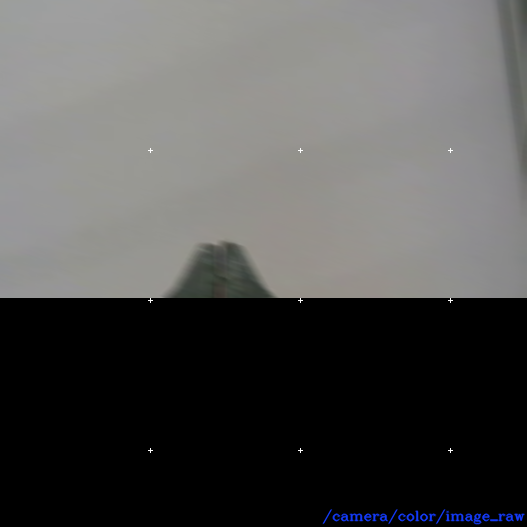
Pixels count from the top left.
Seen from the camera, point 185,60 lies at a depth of 0.63 m.
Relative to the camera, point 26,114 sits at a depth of 0.63 m.
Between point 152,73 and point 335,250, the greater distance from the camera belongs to point 335,250.
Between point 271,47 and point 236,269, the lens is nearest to point 236,269.
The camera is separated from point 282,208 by 0.71 m.
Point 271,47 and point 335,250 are 0.29 m apart.
